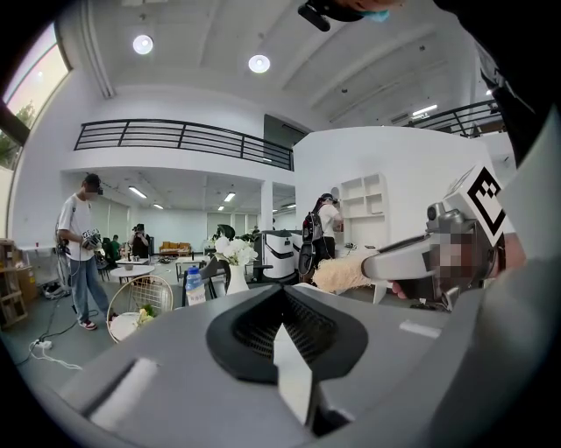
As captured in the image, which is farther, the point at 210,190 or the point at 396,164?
the point at 210,190

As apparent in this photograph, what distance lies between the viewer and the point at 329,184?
2.607 metres

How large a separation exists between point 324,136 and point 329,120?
3.105 m

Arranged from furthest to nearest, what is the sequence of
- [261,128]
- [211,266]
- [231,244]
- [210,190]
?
[210,190], [261,128], [211,266], [231,244]

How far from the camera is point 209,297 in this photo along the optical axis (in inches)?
66.43

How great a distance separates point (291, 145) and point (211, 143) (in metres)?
2.669

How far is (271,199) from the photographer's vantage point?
10.594 feet

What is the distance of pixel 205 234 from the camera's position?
18.604ft

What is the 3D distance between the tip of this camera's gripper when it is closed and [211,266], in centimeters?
159.6

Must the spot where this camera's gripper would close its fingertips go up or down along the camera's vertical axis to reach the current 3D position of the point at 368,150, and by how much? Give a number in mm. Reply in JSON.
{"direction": "up", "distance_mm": 1305}

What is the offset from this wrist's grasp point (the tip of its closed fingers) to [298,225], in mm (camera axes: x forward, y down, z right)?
(3278, 50, 490)

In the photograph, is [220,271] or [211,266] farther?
[220,271]

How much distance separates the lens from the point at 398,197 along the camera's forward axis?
1.517 metres

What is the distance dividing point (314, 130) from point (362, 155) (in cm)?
297.9

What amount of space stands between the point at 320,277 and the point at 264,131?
15.744 ft

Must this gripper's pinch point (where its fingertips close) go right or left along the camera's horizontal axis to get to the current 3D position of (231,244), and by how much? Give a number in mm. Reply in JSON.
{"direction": "left", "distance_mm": 172}

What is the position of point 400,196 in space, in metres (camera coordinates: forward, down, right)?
(1.497, -0.360, 1.743)

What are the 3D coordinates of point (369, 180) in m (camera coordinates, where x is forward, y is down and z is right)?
(1.844, -0.659, 1.457)

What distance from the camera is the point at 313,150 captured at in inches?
118.84

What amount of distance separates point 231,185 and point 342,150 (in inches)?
116.09

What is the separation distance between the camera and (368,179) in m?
1.841

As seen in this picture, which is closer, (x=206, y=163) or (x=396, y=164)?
(x=396, y=164)

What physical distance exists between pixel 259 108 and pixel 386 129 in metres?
3.528

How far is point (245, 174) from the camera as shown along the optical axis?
2903 millimetres

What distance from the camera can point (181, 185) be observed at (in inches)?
127.10

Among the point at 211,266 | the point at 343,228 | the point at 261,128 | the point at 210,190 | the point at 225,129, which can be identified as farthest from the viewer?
the point at 210,190

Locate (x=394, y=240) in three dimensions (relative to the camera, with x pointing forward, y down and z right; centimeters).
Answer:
(153.9, 27.4, 166.6)
